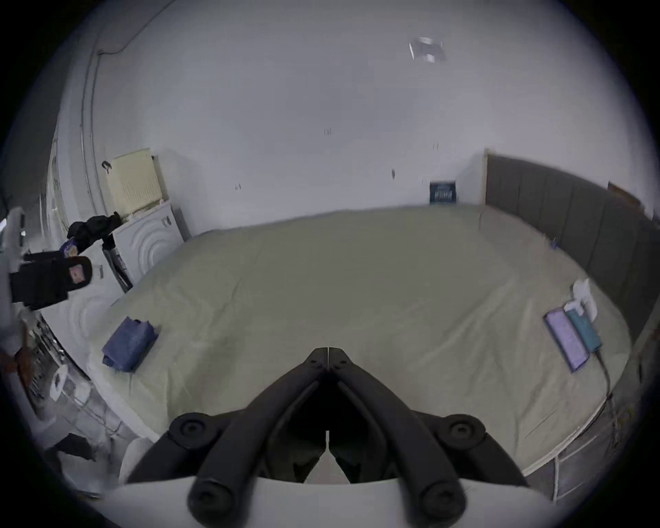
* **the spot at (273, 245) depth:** 795 mm
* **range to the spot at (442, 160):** 911 mm
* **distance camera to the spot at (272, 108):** 866 mm
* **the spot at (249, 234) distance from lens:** 996 mm
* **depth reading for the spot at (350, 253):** 636 mm
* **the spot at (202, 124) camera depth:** 913 mm
